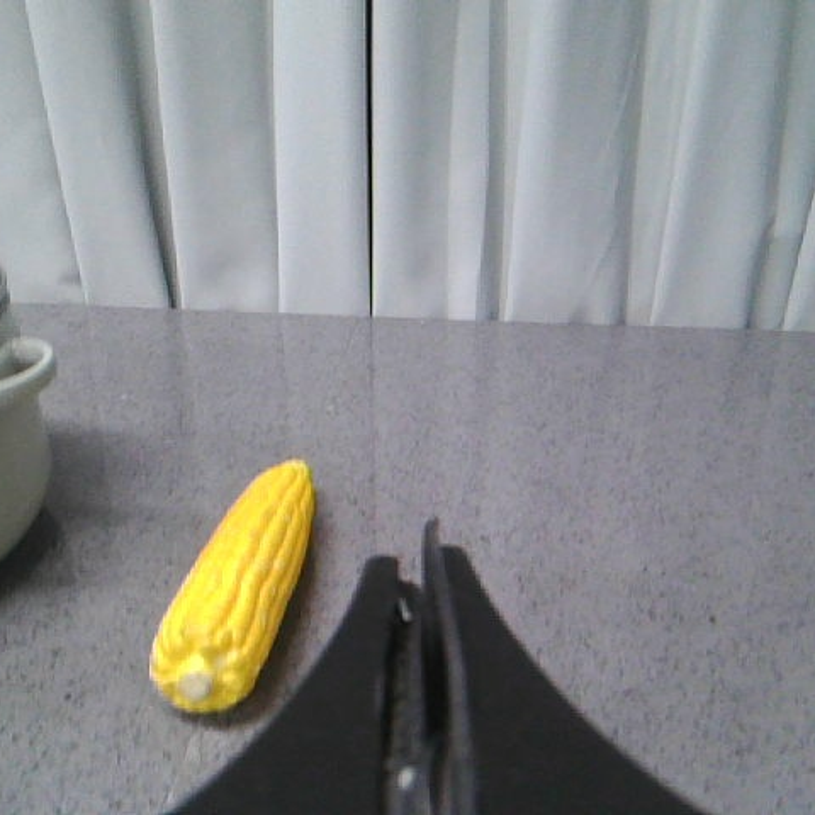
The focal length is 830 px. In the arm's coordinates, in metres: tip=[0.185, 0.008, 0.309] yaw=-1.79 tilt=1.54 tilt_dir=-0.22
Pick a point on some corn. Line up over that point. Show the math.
Corn: at (224, 615)
Going straight down, the gripper lands: below the image
Offset right in the image ≈ -0.085 m
Offset up in the image ≈ 0.190 m
Image right, in the arm's axes = (cos(yaw), sin(yaw)) = (cos(-1.79), sin(-1.79)) = (-0.217, -0.976)
Image up, in the arm's axes = (-sin(yaw), cos(yaw)) = (0.976, -0.217)
Move = offset right * image right + offset up * image up = -0.085 * (-0.217, -0.976) + 0.190 * (0.976, -0.217) = (0.204, 0.042) m
New position = tip + move = (0.185, 0.008) + (0.204, 0.042) = (0.389, 0.050) m
Distance to move = sqrt(0.204^2 + 0.042^2) = 0.208 m
Already lined up (within 0.02 m)? 0.208 >= 0.02, so no
